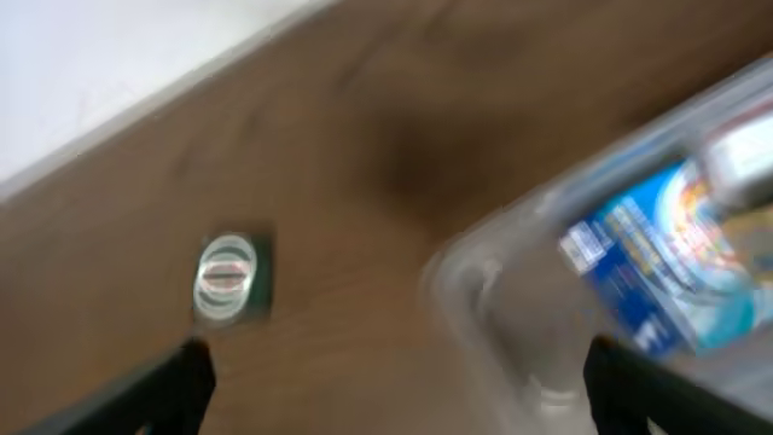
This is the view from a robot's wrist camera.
How much farther forward along the approach axis is the blue box seen at (654, 272) than the fingertips? I need it in cm. Number only. -> 13.4
In this wrist-cam shot, is the blue box seen at (654, 272) on the left or the right side of the fingers? -> right
